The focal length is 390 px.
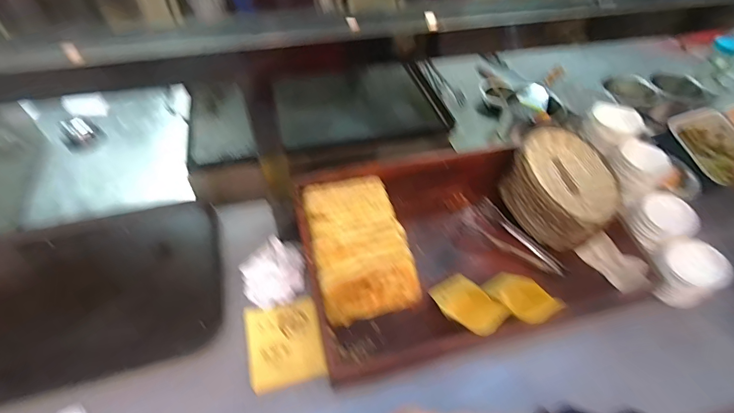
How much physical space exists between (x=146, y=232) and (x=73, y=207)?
20.8cm

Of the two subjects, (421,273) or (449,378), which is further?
(421,273)

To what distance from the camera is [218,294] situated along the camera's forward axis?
0.717 meters

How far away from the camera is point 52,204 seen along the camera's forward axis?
0.852 m

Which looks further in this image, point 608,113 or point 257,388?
point 608,113

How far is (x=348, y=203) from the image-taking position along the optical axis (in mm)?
767

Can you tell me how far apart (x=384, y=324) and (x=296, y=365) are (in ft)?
0.534

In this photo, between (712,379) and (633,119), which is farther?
(633,119)

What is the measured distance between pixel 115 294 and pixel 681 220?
3.388 ft

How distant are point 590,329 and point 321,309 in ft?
1.616

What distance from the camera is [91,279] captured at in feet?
2.364

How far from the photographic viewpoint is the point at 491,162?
82.3 centimetres

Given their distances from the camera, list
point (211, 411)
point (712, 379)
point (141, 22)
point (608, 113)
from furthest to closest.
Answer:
1. point (141, 22)
2. point (608, 113)
3. point (712, 379)
4. point (211, 411)

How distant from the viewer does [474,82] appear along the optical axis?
3.613 ft

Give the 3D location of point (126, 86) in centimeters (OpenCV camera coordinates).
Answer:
(-65.2, -32.6, 105.7)

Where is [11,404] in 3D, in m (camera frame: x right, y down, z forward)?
(-0.539, 0.301, 0.591)

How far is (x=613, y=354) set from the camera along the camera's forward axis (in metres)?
0.697

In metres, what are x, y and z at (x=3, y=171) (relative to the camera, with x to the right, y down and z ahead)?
(-0.791, -0.076, 0.848)

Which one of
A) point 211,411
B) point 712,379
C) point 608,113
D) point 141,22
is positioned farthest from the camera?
point 141,22

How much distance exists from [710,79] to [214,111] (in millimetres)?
1288

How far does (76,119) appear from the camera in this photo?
1007mm

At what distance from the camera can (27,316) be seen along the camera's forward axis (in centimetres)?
68.0

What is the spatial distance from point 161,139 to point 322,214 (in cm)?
66.4
